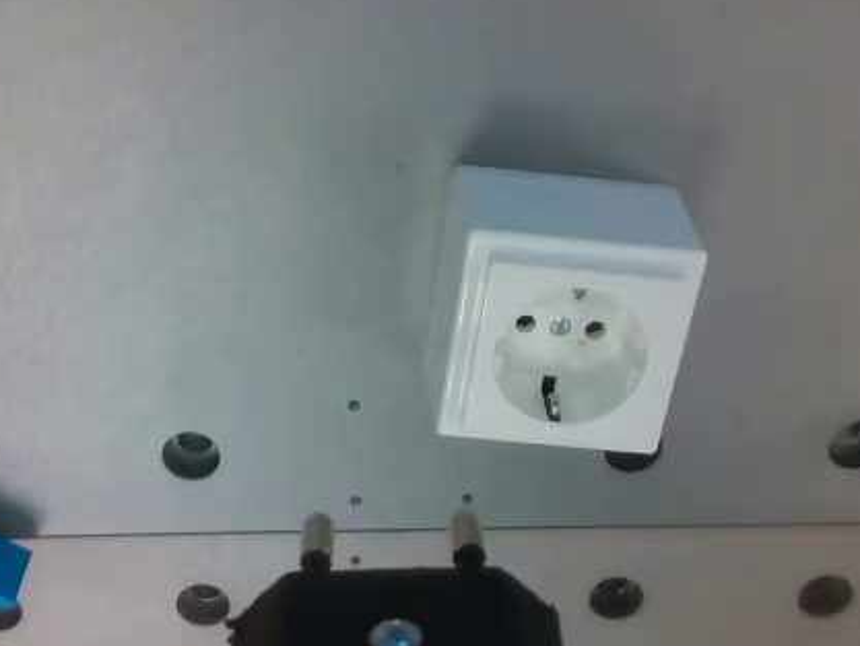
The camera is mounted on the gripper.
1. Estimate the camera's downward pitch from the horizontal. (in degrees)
62
